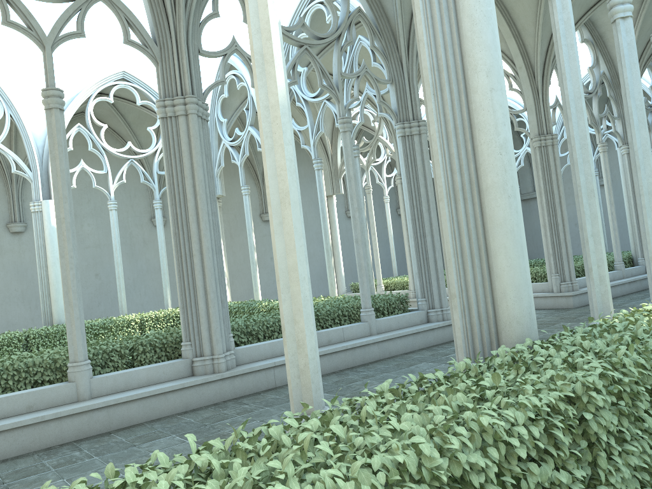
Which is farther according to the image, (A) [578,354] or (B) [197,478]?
(A) [578,354]

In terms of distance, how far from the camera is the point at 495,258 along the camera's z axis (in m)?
3.85

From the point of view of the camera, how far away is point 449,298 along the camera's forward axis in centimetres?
429

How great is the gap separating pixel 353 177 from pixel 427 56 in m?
5.60

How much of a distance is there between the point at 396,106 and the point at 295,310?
8.18 meters

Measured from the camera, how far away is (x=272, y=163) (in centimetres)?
304

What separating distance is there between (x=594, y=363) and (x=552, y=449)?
630 mm

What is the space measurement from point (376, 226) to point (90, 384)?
21.4 meters

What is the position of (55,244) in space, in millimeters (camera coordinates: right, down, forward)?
(-6803, -8, 14179)

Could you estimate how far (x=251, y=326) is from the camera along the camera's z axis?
8.47 m

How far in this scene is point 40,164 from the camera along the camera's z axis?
14566mm

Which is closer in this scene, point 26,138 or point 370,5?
point 370,5

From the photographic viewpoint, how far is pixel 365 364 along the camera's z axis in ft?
28.8

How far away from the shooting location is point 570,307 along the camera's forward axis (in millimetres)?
12878

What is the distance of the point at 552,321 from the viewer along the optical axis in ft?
36.6

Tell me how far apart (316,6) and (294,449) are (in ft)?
39.7

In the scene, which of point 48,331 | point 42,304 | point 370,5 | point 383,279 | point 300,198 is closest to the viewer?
point 300,198

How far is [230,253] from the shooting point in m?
22.2

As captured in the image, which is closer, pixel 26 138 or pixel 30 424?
pixel 30 424

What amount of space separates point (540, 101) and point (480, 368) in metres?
11.7

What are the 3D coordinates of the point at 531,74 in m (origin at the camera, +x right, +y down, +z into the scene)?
(4.87, -4.03, 13.35)

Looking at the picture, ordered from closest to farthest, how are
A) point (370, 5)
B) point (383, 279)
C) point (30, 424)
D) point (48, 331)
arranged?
point (30, 424)
point (370, 5)
point (48, 331)
point (383, 279)

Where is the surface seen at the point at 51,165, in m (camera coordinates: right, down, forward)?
(-3.26, -0.94, 6.69)
